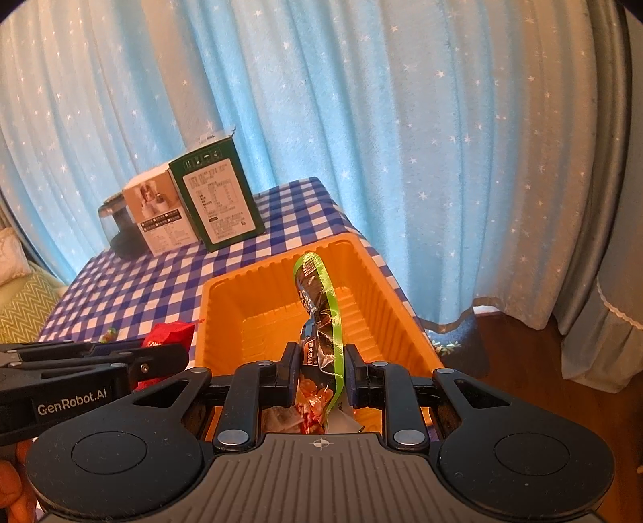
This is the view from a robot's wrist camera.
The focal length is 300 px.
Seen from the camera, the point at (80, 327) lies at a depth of 19.3 inches.
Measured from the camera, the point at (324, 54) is 25.2 inches away.
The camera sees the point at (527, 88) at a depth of 23.2 inches.
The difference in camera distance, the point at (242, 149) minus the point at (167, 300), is 11.0 inches.
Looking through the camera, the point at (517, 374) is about 37.6 inches away.
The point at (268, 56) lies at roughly 23.2 inches from the camera.
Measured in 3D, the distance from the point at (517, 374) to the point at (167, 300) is 47.0 inches.
